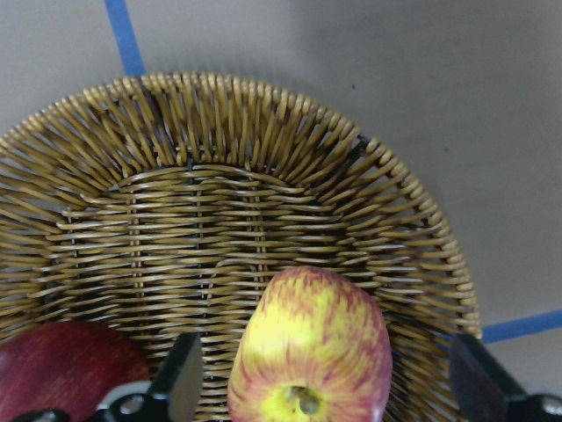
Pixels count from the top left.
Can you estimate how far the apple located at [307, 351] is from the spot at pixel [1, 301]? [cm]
About 15.4 centimeters.
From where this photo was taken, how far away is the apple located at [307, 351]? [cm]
I'd say 14.1 centimeters.
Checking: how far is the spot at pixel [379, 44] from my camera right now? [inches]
Roughly 7.9 inches.
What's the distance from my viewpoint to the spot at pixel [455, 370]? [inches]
It's about 5.5 inches away.
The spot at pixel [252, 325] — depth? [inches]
Estimated at 6.1 inches.
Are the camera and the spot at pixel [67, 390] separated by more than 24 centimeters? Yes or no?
No
